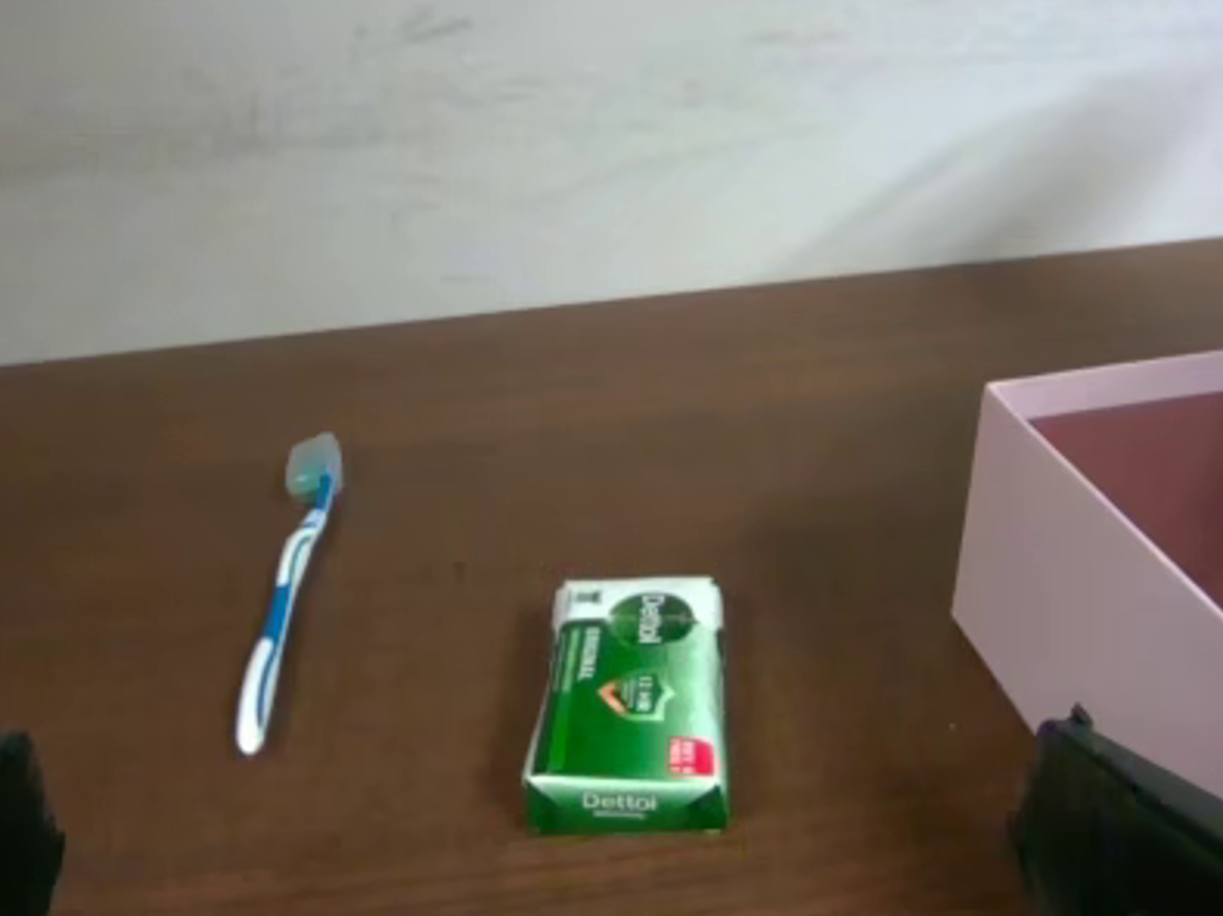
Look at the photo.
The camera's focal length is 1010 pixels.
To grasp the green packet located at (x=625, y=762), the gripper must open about 2.0 in.
